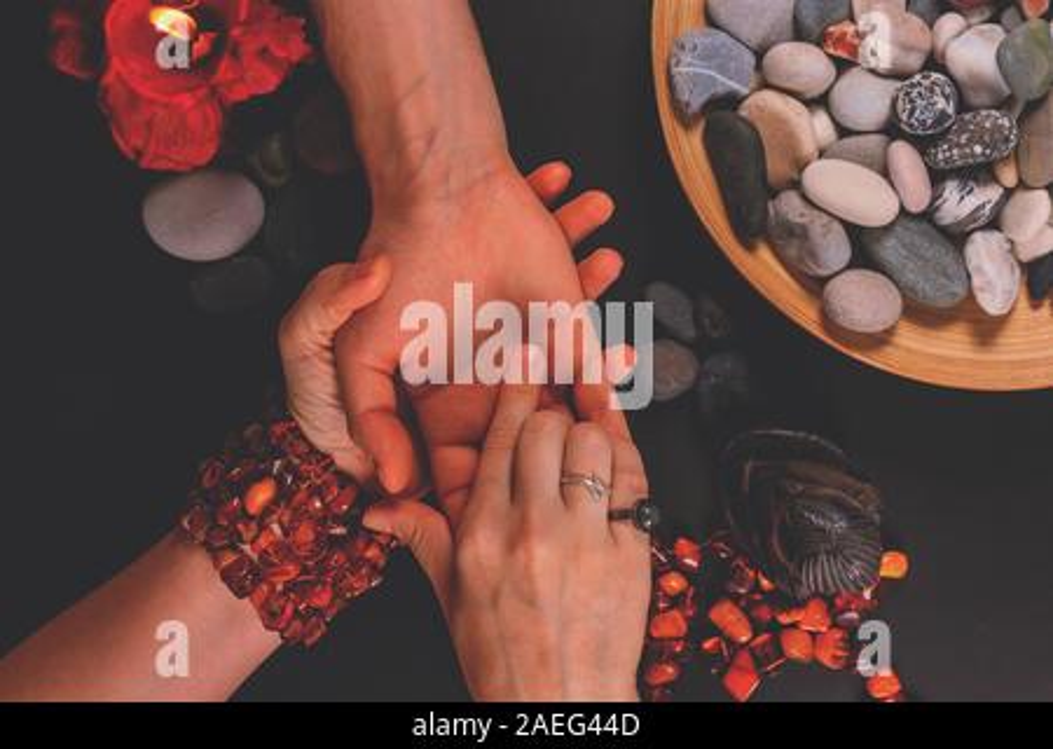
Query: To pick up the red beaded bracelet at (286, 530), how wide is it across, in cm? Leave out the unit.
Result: 8.3
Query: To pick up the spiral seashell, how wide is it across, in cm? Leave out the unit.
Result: 5.5
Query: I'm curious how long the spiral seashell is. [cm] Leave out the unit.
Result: 8.1
